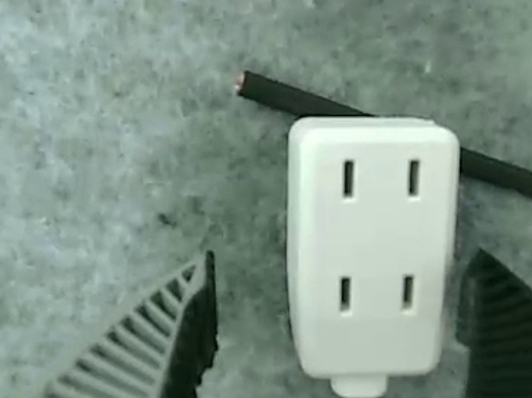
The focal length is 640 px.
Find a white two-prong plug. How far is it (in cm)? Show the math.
Pixel: (373, 180)
Edge pixels: (288, 258), (451, 258)
Size in the image = 451 - 288 = 163 px
Physical size ~ 3.1 cm
Distance = focal length * physical size / size in the image = 640 * 3.1 / 163 = 12.2 cm
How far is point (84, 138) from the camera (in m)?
0.130
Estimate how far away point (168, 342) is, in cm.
9.9
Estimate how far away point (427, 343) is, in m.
0.121
